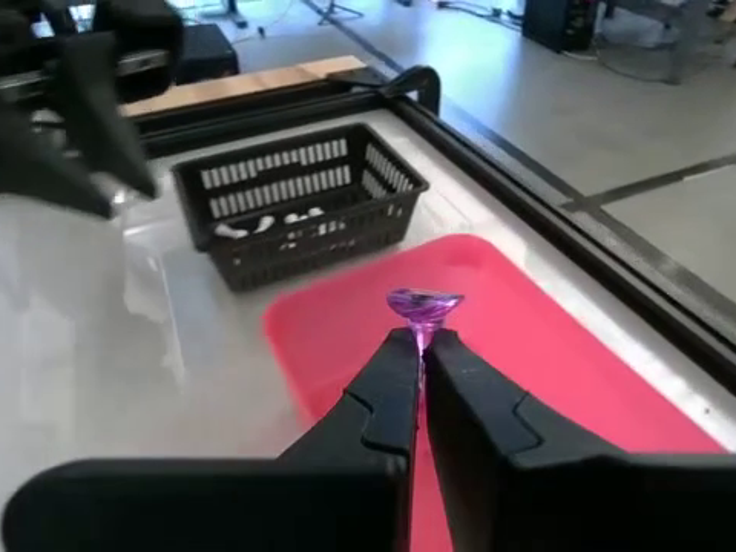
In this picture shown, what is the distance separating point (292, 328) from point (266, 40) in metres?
3.633

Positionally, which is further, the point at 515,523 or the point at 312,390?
the point at 312,390

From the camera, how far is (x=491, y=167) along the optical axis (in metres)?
0.424

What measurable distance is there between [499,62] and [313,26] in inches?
56.91

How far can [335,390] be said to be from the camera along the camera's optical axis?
0.902ft

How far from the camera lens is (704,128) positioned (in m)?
2.312

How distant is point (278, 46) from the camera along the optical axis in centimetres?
330.5

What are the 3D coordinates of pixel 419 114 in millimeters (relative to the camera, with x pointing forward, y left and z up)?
(512, -53, 168)

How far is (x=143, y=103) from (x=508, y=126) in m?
2.082

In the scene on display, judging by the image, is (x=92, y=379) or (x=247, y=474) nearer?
(x=247, y=474)

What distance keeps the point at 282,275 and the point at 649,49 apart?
3692mm

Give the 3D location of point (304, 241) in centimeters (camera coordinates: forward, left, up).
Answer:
(32.4, 4.1, 2.2)

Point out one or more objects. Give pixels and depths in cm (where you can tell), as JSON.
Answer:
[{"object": "pink bin", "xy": [538, 345], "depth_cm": 24.3}, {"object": "purple trinket", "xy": [423, 304]}]

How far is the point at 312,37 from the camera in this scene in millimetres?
3466

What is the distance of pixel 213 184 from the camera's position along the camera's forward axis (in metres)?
0.377

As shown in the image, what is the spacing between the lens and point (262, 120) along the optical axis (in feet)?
1.678

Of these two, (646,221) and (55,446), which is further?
(646,221)

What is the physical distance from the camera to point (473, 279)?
0.912 feet
